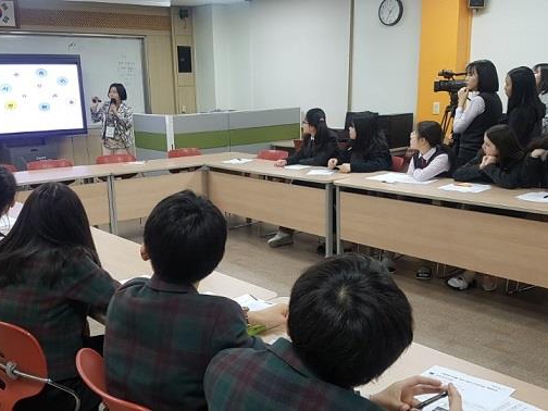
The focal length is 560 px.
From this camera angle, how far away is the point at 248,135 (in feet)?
25.4

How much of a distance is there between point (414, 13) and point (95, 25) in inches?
176

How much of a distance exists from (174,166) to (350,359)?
4.70 m

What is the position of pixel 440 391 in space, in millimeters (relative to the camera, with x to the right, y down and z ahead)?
(370, 414, 1255)

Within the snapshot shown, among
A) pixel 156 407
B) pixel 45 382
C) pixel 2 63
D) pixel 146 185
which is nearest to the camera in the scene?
pixel 156 407

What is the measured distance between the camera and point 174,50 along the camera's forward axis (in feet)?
29.2

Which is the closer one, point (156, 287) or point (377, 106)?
point (156, 287)

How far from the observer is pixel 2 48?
23.7 ft

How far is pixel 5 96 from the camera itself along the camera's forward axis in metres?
7.17

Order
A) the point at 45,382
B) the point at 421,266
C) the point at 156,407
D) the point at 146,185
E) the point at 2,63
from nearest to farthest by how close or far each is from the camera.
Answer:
the point at 156,407
the point at 45,382
the point at 421,266
the point at 146,185
the point at 2,63

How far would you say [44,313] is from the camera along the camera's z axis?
1.70 meters

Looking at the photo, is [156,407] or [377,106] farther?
[377,106]

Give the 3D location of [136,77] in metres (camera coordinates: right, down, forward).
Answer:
(-2.14, -1.98, 8.56)

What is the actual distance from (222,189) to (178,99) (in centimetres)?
407

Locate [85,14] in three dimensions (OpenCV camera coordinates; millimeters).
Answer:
(-2703, -2735, 7862)

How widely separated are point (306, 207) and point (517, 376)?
7.09 ft

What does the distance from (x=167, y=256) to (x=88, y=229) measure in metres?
0.61

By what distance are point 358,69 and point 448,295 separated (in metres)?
4.30

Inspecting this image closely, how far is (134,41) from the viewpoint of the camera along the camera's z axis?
8494 mm

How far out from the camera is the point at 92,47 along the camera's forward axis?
802cm

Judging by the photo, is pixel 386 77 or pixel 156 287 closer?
pixel 156 287

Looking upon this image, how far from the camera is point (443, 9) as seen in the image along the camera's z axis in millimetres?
6204

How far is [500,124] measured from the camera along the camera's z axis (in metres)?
4.07
